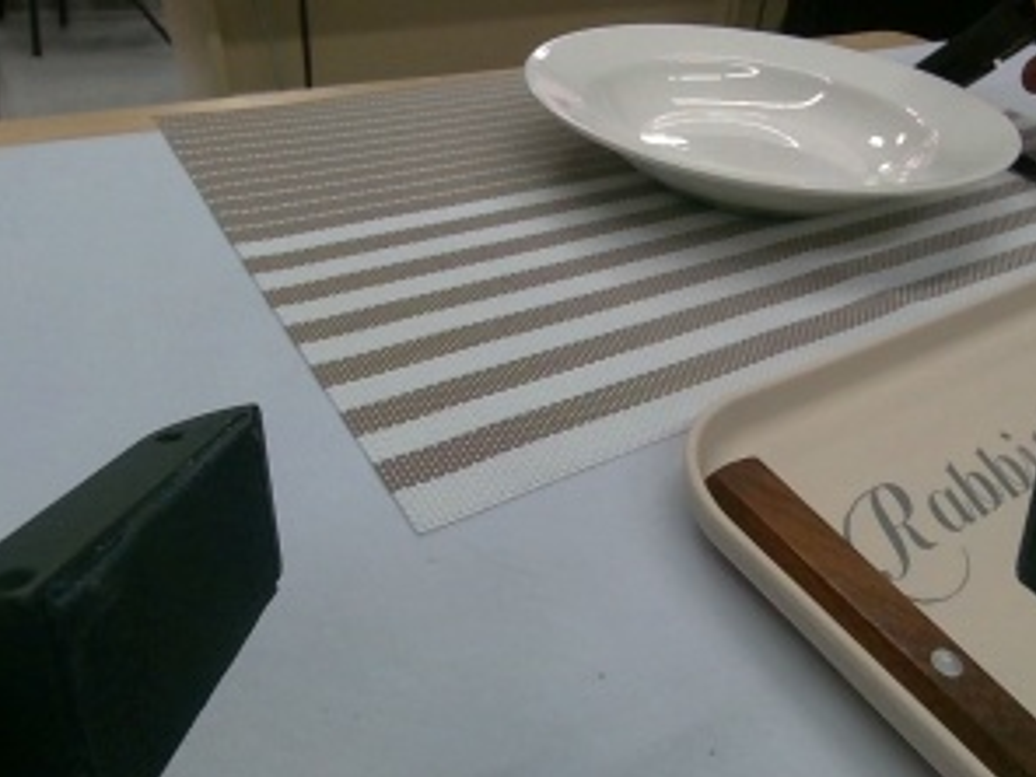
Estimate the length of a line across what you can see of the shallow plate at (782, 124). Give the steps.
Actual size ≈ 19.4 cm
Edges: (530, 83), (1010, 163)
Size in the image = √((1010 - 530)² + (163 - 83)²) = 487 px
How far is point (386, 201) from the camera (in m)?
0.303
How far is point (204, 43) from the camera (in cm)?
138.7
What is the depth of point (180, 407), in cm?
20.1
